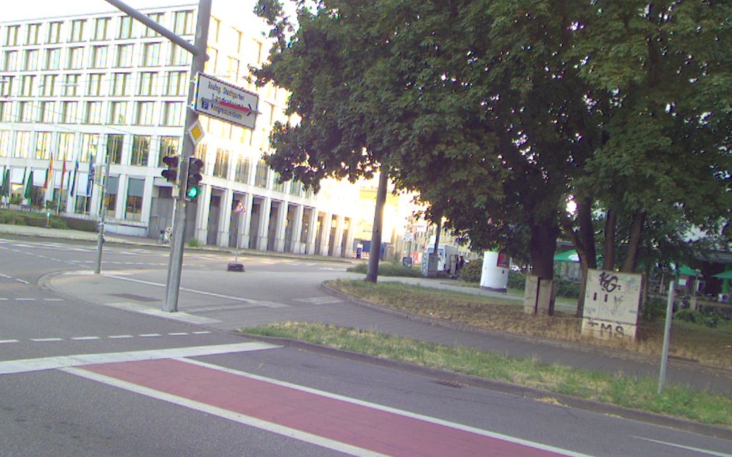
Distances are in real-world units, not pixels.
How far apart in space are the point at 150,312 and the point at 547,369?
25.4 ft

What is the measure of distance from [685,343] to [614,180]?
5572 millimetres

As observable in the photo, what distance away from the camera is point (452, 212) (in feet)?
68.9

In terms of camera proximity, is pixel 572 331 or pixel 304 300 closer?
pixel 572 331

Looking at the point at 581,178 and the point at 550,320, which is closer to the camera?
the point at 581,178

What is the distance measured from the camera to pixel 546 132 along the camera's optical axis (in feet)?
48.8

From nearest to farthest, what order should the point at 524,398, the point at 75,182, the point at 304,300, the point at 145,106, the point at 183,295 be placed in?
the point at 524,398, the point at 183,295, the point at 304,300, the point at 75,182, the point at 145,106

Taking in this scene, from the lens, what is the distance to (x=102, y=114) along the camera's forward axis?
7268 cm

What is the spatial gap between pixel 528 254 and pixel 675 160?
10.1 meters

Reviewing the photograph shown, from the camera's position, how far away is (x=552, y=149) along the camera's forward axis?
18.2 meters

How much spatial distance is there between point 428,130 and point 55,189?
2809 inches

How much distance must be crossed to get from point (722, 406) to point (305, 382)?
6080mm

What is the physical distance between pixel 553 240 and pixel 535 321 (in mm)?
4428

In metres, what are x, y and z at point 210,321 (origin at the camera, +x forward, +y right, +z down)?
(13.63, -3.12, 1.80)

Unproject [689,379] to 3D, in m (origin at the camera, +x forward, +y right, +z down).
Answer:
(13.33, 5.86, 2.68)

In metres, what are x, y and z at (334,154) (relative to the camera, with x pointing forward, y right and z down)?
(19.06, -0.88, -1.92)

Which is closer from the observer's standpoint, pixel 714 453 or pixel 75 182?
pixel 714 453

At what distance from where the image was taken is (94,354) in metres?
8.42

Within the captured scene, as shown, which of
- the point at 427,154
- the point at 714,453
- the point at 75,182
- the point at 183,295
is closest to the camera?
the point at 714,453

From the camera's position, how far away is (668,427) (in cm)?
937

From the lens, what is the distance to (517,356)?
45.0 ft

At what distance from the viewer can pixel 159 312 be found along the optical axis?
14.2m

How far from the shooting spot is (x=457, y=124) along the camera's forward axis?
45.6 feet
